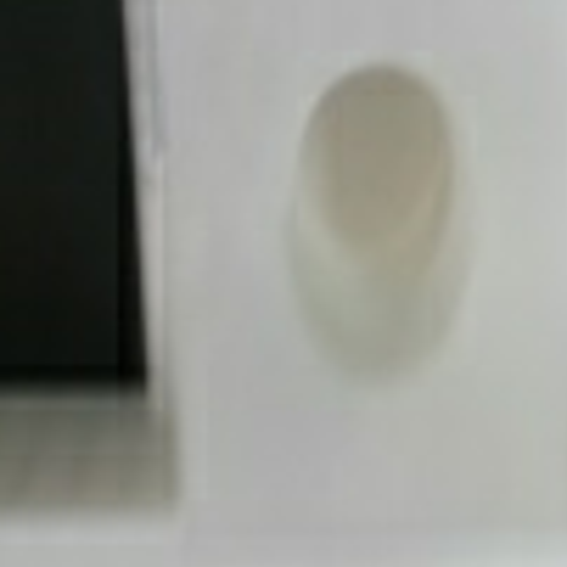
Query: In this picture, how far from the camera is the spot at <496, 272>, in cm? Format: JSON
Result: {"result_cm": 11.6}
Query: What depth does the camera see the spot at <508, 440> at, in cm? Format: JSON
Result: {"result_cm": 12.0}
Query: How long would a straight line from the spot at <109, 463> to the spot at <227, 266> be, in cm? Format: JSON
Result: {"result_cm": 6.8}
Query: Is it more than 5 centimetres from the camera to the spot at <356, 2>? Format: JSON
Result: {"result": true}
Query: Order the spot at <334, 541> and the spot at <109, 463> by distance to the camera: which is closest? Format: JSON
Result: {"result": "spot at <334, 541>"}
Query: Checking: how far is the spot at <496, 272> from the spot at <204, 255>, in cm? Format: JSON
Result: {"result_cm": 3.8}
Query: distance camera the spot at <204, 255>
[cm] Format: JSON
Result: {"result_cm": 11.6}
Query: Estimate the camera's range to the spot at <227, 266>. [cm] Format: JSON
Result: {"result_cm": 11.6}
